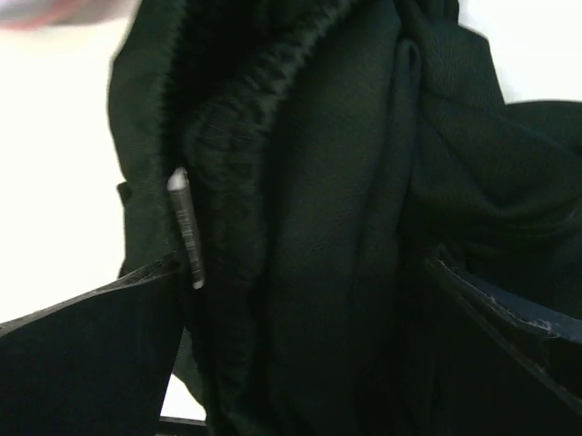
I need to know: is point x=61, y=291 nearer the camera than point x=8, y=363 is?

No.

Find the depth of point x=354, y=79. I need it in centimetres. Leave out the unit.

12.7

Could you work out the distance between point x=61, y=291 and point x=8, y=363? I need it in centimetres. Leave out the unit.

22.5

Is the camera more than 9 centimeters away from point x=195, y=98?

Yes.

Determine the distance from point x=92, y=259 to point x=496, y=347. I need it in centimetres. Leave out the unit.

23.6

